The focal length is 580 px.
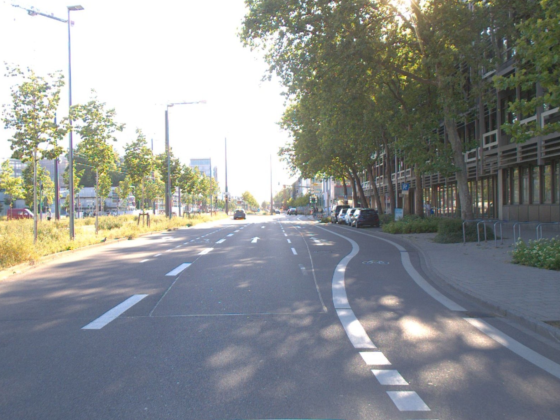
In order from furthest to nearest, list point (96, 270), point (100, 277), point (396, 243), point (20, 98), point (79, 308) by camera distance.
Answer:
1. point (396, 243)
2. point (20, 98)
3. point (96, 270)
4. point (100, 277)
5. point (79, 308)

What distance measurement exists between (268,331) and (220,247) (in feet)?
52.5

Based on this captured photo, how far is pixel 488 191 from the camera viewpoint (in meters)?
44.5

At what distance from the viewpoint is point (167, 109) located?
42.7 m

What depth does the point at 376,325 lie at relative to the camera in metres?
7.75

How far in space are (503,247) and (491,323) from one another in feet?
41.6

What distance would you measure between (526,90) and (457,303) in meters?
7.13

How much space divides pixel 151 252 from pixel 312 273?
26.8ft

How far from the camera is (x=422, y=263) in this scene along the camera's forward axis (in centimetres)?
1672

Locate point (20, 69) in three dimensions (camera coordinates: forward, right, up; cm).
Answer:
(1780, -812, 419)

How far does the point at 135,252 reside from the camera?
2015 centimetres

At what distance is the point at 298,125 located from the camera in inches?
2662

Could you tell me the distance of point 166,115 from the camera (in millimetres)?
51702

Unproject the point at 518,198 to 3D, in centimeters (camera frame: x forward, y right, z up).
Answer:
(3345, 1372, 60)

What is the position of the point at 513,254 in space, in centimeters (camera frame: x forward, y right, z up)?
(1560, 626, -113)

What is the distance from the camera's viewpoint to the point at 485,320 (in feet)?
27.1

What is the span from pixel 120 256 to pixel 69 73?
7415 mm

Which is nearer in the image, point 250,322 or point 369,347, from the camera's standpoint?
point 369,347

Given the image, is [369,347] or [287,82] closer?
[369,347]

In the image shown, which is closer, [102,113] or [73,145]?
[73,145]

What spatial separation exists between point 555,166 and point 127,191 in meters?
56.3

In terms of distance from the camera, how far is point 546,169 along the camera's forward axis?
31821 millimetres

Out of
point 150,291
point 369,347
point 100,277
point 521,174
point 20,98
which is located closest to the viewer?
point 369,347
